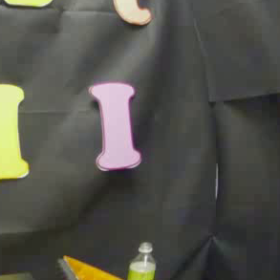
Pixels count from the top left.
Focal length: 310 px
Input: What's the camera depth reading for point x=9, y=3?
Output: About 869 mm.
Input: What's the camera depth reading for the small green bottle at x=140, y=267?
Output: About 650 mm.
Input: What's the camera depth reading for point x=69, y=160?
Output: About 872 mm.
